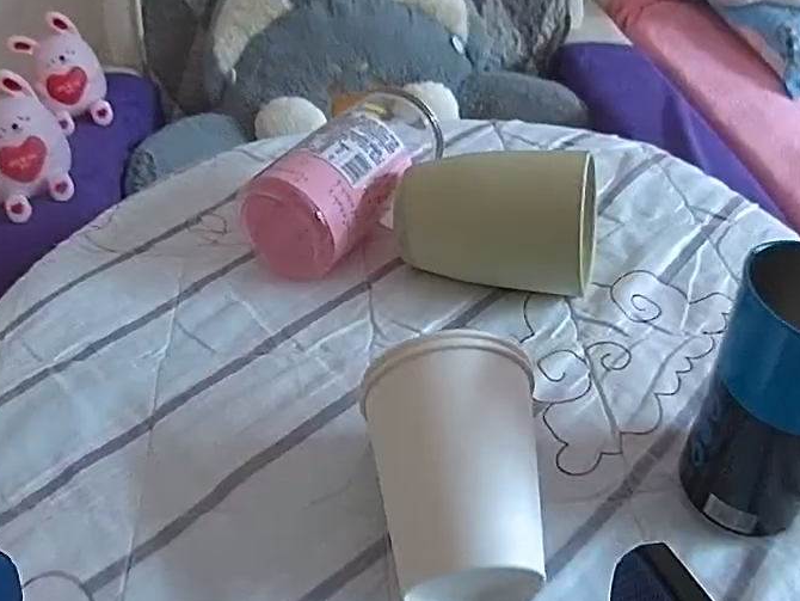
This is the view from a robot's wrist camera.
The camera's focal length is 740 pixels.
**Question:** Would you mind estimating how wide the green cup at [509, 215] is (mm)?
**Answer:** about 71 mm

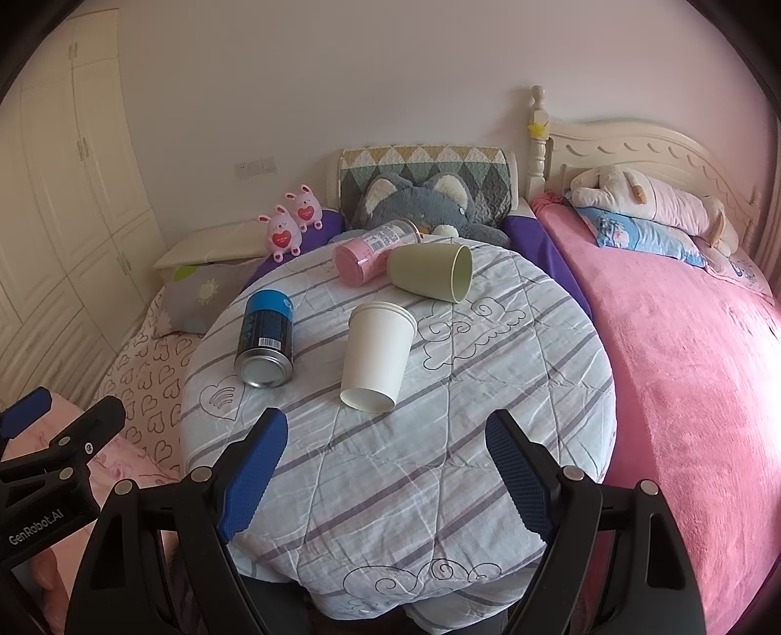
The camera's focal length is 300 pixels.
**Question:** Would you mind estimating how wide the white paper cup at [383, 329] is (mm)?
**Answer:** about 59 mm

